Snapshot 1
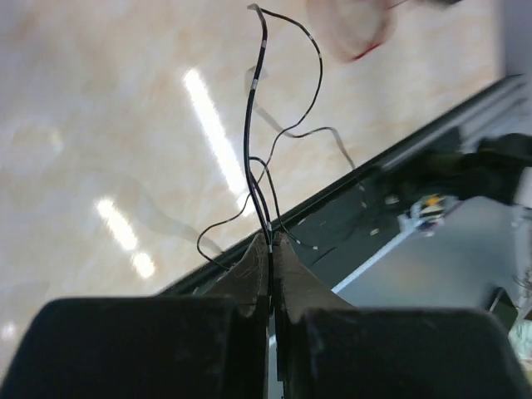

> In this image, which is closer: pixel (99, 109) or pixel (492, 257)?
The nearer one is pixel (99, 109).
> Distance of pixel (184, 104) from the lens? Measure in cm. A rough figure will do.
It's roughly 30 cm from the lens.
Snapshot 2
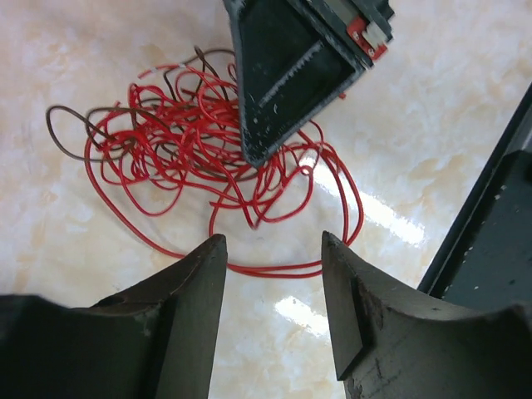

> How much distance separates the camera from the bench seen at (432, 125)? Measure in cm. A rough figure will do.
Looks like 27 cm.
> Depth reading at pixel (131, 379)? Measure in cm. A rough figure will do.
It's roughly 6 cm from the lens.
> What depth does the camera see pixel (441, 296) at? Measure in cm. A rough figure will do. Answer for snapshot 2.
The camera is 25 cm from pixel (441, 296).
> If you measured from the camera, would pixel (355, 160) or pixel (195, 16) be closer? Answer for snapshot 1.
Pixel (195, 16) is nearer the lens.
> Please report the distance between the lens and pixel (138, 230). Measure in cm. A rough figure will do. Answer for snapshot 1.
It's 31 cm away.
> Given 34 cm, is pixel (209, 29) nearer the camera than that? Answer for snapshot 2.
yes
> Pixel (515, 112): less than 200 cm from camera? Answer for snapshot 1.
yes
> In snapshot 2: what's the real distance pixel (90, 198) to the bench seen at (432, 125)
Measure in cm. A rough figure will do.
About 28 cm, straight-line.
